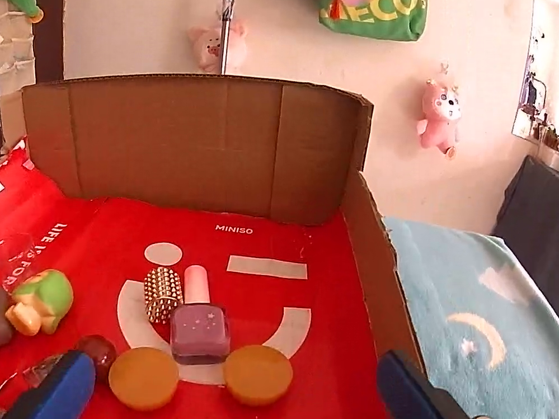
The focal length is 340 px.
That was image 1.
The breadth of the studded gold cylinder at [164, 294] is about 25 millimetres.
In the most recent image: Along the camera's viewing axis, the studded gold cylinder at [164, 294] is 214 millimetres out.
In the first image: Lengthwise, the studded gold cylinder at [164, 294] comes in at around 38 millimetres.
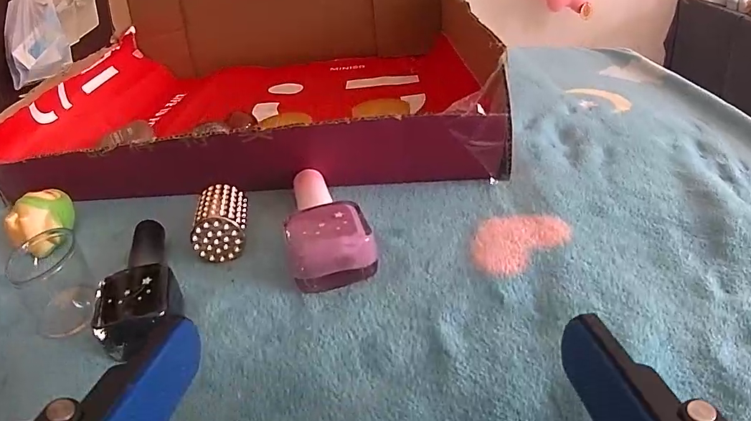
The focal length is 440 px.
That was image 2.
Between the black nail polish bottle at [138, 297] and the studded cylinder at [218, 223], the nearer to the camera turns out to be the black nail polish bottle.
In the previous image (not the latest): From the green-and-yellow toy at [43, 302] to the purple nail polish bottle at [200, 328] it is 96 millimetres.
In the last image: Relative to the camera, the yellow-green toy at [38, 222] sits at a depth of 185 millimetres.
